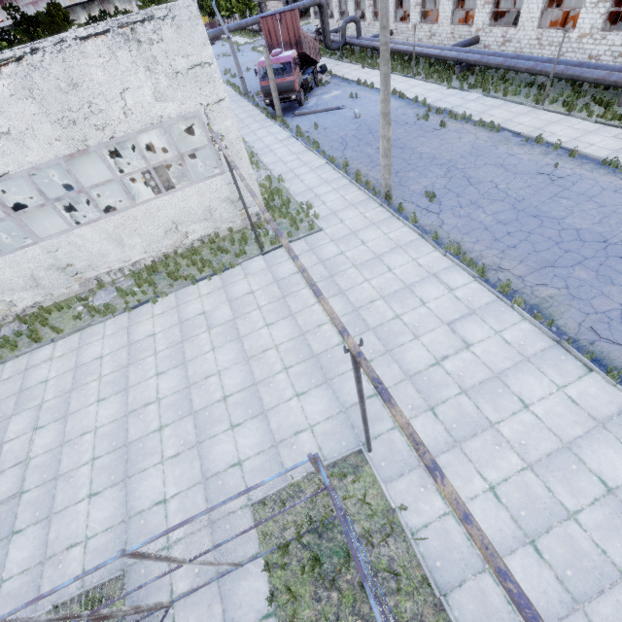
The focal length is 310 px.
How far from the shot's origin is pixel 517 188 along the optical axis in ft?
43.9

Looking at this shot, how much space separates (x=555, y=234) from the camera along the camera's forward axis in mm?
11148

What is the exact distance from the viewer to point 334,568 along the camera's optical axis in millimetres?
6293

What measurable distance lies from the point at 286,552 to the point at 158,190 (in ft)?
44.2

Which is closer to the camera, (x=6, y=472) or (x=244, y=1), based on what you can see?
(x=6, y=472)

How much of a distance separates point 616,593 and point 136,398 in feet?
39.2

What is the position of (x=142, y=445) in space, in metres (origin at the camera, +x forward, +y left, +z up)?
(8.86, 4.80, -3.83)

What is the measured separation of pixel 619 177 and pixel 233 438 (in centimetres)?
1752

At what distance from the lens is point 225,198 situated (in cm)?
1432

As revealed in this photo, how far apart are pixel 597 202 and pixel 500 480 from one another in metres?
11.5

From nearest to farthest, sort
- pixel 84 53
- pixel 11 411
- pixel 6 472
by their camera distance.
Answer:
pixel 6 472
pixel 84 53
pixel 11 411

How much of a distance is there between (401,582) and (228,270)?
11523 mm

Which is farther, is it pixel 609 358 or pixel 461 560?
pixel 609 358

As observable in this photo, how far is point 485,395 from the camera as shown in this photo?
7.95 meters

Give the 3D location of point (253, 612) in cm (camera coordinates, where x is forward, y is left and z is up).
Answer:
(609, 113, -591)

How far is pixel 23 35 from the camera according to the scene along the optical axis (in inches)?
1179

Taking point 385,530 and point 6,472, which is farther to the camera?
point 6,472

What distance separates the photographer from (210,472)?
26.2 feet

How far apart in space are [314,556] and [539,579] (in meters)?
4.13

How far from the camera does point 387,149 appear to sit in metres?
13.1

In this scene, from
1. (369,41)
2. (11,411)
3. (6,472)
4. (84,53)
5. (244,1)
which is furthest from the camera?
(244,1)

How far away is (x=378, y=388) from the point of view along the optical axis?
12.4ft

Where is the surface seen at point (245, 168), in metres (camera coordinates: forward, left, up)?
(13.80, 2.91, 6.32)
